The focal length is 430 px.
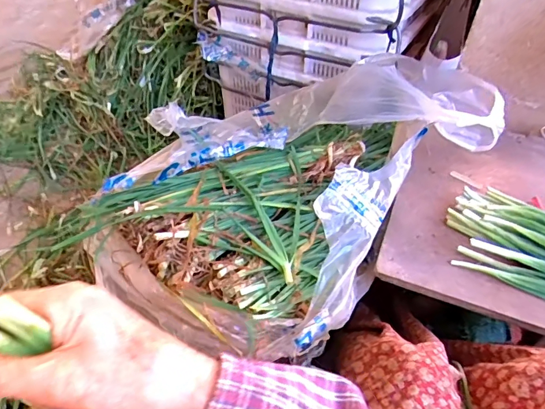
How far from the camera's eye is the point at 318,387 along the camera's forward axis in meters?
0.25

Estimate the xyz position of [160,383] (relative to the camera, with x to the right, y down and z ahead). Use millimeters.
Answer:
(-54, 87, 209)

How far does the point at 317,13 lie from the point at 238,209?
57.5 cm

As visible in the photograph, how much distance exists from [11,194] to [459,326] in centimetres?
119.9

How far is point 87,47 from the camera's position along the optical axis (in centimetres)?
139.7

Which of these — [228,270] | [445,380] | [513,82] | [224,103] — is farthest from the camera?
[224,103]

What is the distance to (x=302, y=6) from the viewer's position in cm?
95.6

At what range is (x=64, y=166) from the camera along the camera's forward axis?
1.29m

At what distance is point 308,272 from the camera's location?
0.54m

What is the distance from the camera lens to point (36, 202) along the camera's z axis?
119.7cm

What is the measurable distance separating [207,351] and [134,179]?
0.973ft

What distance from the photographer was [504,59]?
977 millimetres

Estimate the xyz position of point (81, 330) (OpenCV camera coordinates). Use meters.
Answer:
(-0.096, 0.063, 0.215)

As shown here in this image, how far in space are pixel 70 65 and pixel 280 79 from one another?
0.87m

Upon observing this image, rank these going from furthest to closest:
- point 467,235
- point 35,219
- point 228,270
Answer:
point 35,219 > point 467,235 > point 228,270

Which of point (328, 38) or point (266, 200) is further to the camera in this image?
point (328, 38)

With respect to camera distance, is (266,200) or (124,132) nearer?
(266,200)

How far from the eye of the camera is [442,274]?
57.3cm

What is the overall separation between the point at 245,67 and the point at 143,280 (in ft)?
2.41

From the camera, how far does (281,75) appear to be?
3.544ft

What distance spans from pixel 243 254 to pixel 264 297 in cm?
6.3

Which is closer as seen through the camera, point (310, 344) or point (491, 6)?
point (310, 344)

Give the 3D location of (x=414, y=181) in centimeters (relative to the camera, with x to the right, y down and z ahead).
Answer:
(22.5, -3.7, 69.7)
